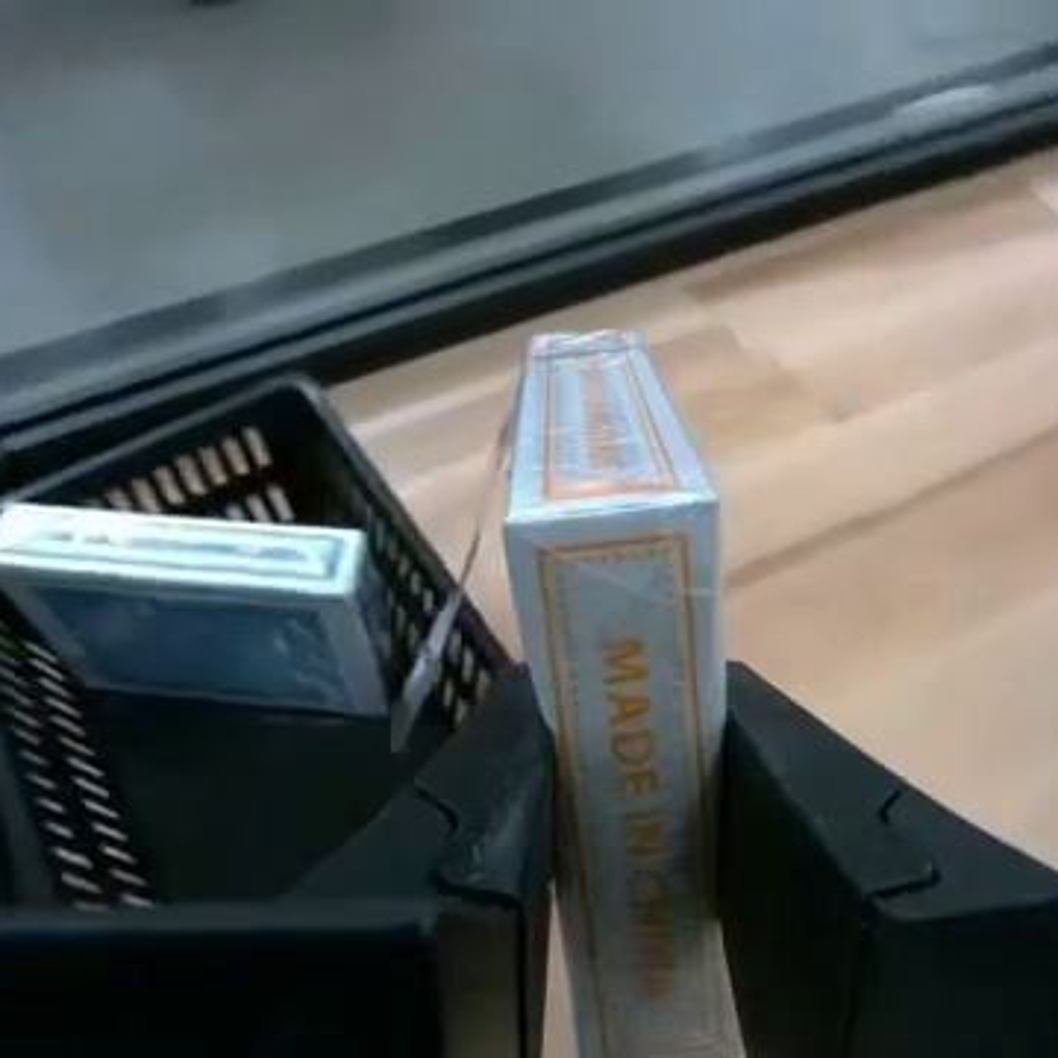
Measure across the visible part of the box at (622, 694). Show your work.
Actual span ≈ 1.6 cm
Edge pixels: (538, 698), (723, 691)
Span in pixels = √((723 - 538)² + (698 - 691)²) = 185 px
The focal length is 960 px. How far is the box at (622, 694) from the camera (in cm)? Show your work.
Distance from the camera = focal length · actual span / span in pixels = 960 · 1.6 / 185 = 8.3 cm
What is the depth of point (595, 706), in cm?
8.4
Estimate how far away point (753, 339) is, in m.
0.362
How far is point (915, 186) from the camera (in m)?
0.423
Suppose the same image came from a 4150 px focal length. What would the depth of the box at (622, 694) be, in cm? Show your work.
Distance from the camera = focal length · actual span / span in pixels = 4150 · 1.6 / 185 = 35.9 cm
